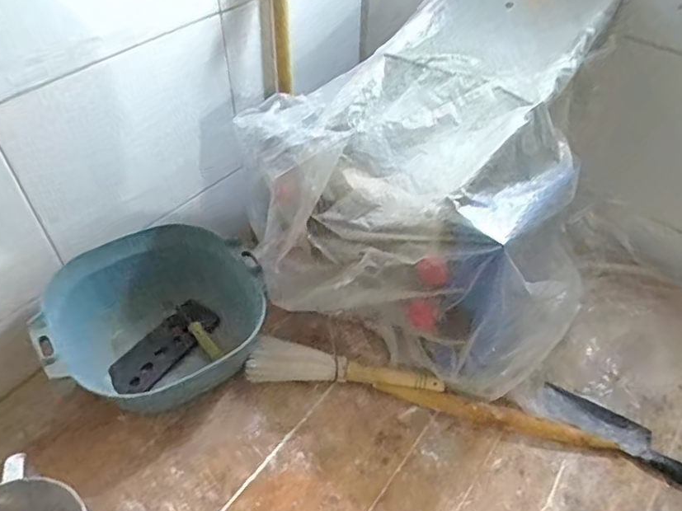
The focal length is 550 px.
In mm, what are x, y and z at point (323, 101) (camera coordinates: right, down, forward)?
(-20, -187, 695)

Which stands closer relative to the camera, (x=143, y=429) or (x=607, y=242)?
(x=143, y=429)

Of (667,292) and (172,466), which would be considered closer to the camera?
(172,466)

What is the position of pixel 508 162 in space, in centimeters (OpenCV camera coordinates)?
(18.0, -9.8, 59.3)

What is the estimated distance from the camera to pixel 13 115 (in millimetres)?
614

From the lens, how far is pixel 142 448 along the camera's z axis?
25.54 inches

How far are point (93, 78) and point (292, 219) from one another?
27.6 centimetres

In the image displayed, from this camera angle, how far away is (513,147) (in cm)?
59.5

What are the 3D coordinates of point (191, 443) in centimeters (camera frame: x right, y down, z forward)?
(-18.1, 22.8, 65.6)

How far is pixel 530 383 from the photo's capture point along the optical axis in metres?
0.687

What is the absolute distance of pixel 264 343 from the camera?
2.287 feet

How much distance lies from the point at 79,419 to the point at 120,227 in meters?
0.271

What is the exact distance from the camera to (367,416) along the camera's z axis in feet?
2.205

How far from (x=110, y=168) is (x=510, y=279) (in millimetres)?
525

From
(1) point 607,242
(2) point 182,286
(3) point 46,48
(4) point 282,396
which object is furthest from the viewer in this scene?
(1) point 607,242

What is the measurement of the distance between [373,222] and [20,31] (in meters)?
0.408

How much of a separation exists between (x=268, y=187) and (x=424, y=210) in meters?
0.189

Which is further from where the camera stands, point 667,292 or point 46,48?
point 667,292

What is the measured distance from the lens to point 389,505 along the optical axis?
592 millimetres

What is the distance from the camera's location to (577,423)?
25.82 inches

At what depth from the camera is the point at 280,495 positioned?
0.598 meters

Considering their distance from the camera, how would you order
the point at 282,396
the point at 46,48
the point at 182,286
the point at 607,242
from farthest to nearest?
the point at 607,242 > the point at 182,286 > the point at 282,396 > the point at 46,48

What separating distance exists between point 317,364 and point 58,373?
0.961 feet
